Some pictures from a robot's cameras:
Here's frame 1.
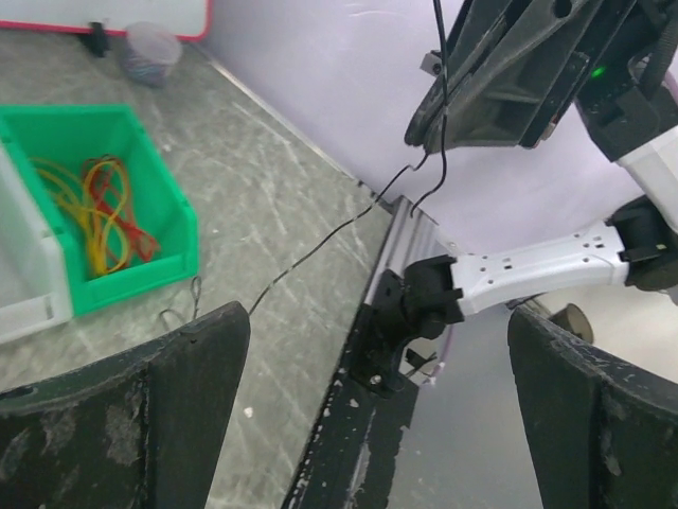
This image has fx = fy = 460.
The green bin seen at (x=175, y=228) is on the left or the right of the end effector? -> left
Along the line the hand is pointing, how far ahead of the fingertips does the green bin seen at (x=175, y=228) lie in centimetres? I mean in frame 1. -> 23.1 cm
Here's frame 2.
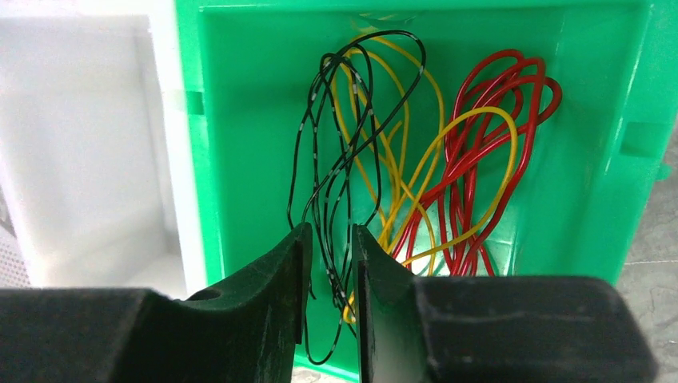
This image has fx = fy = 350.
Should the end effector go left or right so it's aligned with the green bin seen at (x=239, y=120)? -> left
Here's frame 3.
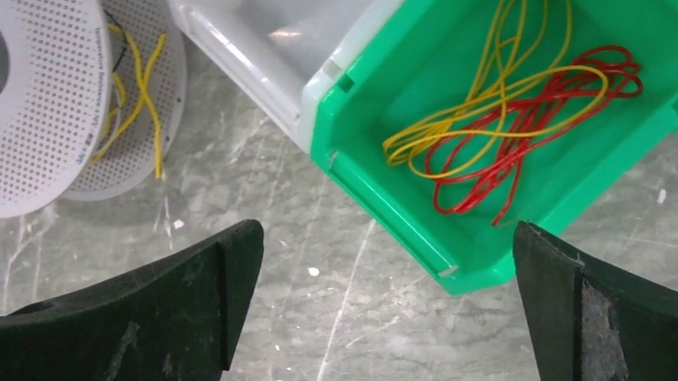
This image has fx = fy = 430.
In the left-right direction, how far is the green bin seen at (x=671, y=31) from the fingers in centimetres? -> right 12.0 cm
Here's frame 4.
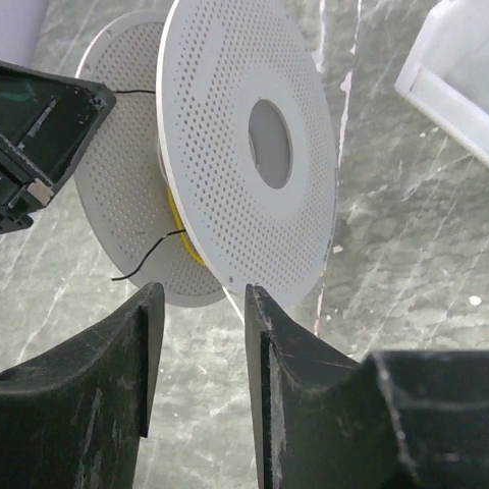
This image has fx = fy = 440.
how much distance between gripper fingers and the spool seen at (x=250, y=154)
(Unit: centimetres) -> 11.8 cm
